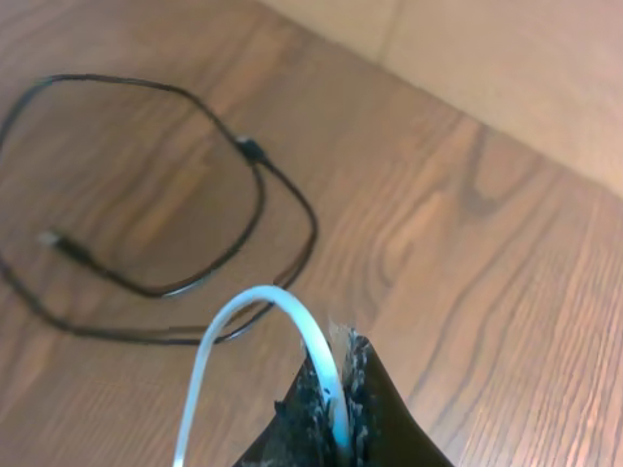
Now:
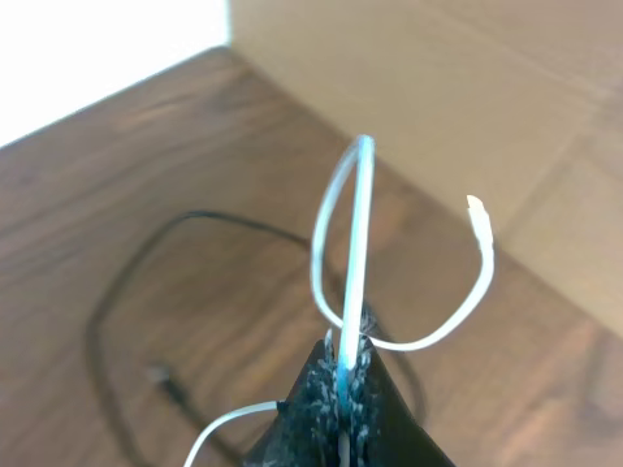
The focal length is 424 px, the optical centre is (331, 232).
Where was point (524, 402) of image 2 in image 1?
[412, 200]
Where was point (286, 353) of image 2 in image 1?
[180, 198]
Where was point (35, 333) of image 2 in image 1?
out of view
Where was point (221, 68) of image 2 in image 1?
out of view
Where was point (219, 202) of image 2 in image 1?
[80, 66]
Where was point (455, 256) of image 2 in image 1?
[339, 82]
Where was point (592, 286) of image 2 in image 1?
[466, 84]
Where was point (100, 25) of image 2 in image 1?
out of view
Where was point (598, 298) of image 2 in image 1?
[474, 95]
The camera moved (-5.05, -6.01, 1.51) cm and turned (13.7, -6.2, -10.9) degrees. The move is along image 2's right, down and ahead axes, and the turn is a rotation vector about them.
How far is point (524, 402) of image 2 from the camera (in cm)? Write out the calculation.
In image 1: (412, 200)
Lens distortion: small
With the camera's turn undone = (412, 200) rotated by (-13.7, 6.2, 10.9) degrees = (457, 323)
Parallax in y = 323 - 402 = -79 px
Pixels from centre = 323 - 232 = 91 px
Depth = (focal length * move down - pixels from centre * move ahead) / parallax = (424 * (-6.01) - 91 * 1.51) / (-79) = (-2548.24 - 137.41) / (-79) = -2685.65 / (-79) = 34.0 cm
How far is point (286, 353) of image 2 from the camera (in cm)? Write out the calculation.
In image 1: (180, 198)
Lens distortion: small
With the camera's turn undone = (180, 198) rotated by (-13.7, 6.2, 10.9) degrees = (229, 276)
Parallax in y = 276 - 353 = -77 px
Pixels from centre = 276 - 232 = 44 px
Depth = (focal length * move down - pixels from centre * move ahead) / parallax = (424 * (-6.01) - 44 * 1.51) / (-77) = (-2548.24 - 66.44) / (-77) = -2614.68 / (-77) = 34.0 cm
